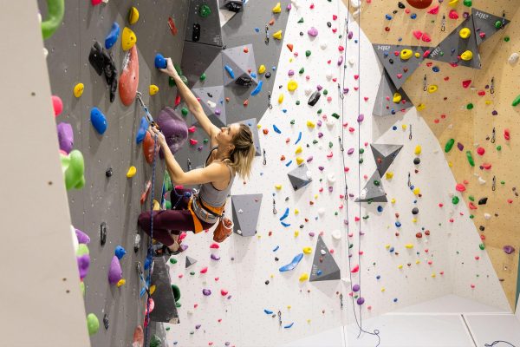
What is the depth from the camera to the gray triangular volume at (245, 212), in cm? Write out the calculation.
Edges: (246, 194), (246, 236)
Real size across the line of sight ~ 29.3 cm
Size in pixels = 236 - 194 = 42 px
Focal length ~ 640 px
Depth = focal length * real size / size in pixels = 640 * 29.3 / 42 = 446.5 cm
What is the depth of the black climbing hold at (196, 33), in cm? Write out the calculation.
Edges: (197, 23), (195, 42)
Real size across the line of sight ~ 11.6 cm
Size in pixels = sqrt((197 - 195)**2 + (42 - 23)**2) = 19 px
Depth = focal length * real size / size in pixels = 640 * 11.6 / 19 = 390.7 cm
